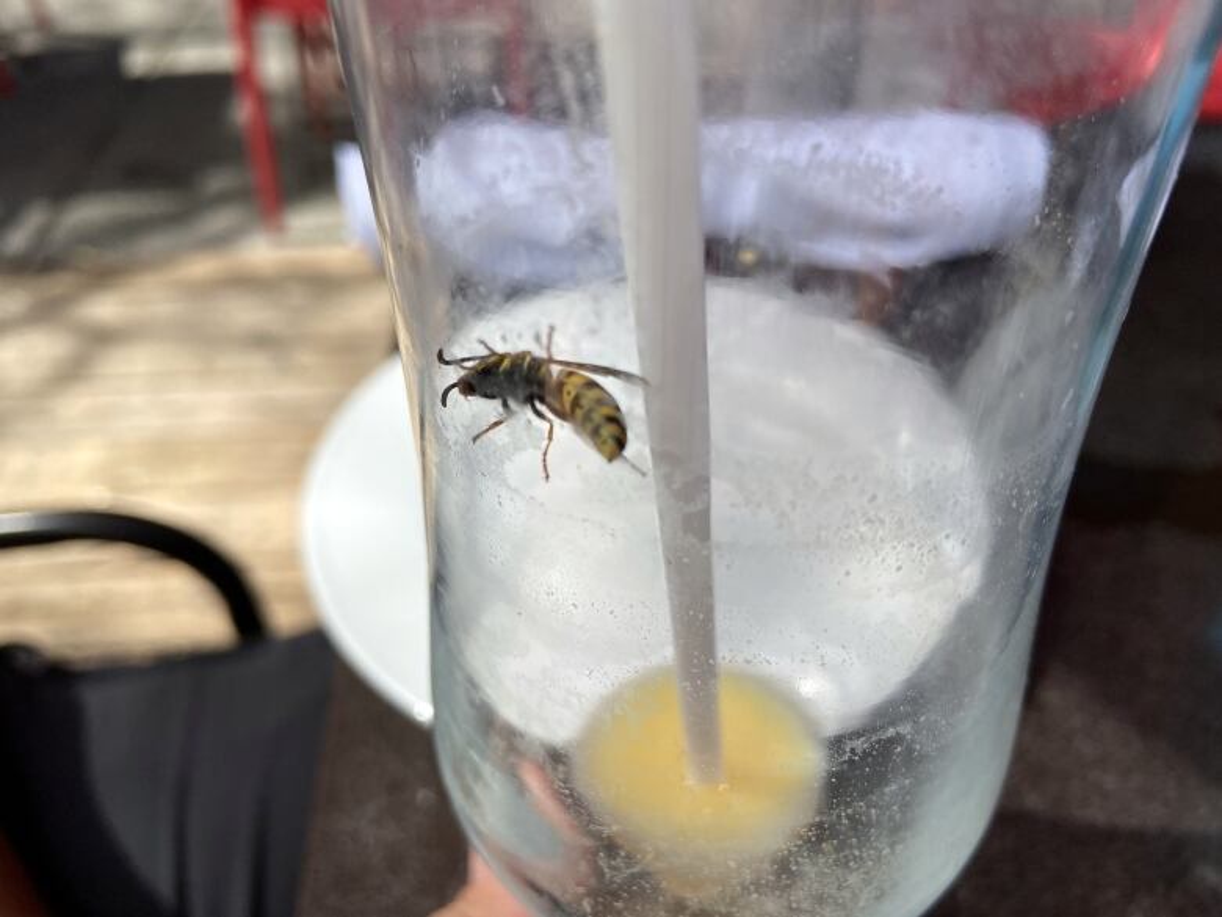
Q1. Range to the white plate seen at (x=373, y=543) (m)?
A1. 0.681 m

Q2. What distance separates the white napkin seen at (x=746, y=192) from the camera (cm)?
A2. 56.1 cm

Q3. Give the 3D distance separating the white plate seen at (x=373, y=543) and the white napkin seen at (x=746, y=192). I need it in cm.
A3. 20.8 cm

